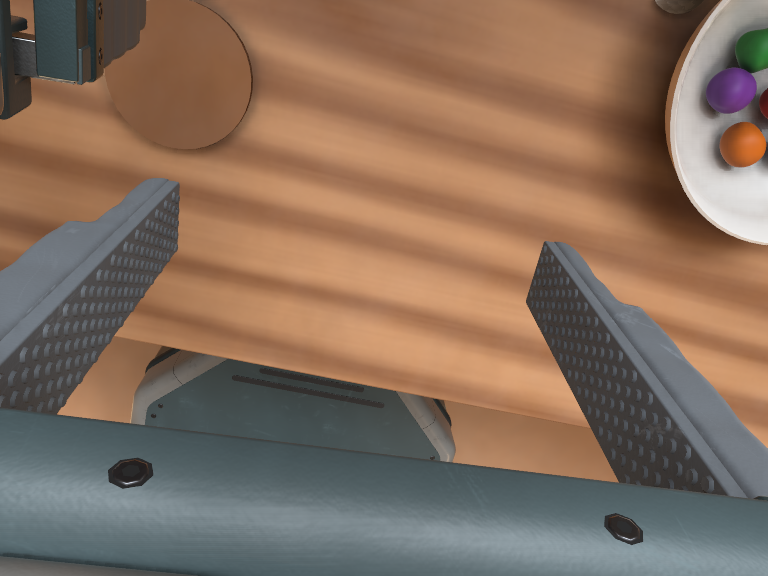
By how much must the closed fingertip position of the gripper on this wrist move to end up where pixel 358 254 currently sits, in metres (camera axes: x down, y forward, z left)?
(-0.010, 0.238, 0.011)

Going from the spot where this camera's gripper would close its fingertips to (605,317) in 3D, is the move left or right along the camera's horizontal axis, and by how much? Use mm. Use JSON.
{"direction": "right", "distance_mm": 65}

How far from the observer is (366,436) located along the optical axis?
1.03 metres

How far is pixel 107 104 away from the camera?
398 mm

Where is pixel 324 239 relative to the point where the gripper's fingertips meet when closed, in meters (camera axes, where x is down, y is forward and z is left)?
(-0.020, 0.232, 0.035)

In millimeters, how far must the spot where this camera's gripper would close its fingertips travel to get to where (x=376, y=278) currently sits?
245

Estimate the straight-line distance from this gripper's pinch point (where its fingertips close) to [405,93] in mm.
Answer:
229

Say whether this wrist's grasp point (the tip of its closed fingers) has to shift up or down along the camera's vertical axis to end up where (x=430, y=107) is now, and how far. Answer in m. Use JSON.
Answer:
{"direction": "up", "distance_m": 0.105}

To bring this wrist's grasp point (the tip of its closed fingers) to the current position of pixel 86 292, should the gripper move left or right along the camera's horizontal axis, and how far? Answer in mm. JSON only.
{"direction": "left", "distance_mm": 55}

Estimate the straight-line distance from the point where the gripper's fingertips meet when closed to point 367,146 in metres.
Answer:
0.22

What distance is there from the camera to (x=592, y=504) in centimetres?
7.8

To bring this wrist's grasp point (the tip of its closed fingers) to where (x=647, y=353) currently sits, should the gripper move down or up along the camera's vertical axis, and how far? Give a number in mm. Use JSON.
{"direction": "down", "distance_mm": 30}

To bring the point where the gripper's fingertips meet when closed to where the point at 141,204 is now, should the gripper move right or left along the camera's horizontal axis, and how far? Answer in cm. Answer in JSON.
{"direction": "left", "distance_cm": 6.0}

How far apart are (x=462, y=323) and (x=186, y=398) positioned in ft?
2.15

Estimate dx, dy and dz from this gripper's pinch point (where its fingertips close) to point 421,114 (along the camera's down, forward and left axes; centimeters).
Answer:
(-10.1, 20.3, -3.2)

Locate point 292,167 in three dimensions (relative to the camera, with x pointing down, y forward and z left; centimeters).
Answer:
(-8.2, 41.9, 6.2)

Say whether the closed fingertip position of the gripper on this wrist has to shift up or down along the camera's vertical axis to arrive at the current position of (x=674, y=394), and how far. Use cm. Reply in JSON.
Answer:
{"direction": "down", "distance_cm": 3.7}

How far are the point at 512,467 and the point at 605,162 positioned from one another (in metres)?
1.09

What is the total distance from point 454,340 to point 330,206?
14.1cm

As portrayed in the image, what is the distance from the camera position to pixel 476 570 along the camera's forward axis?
0.07 metres
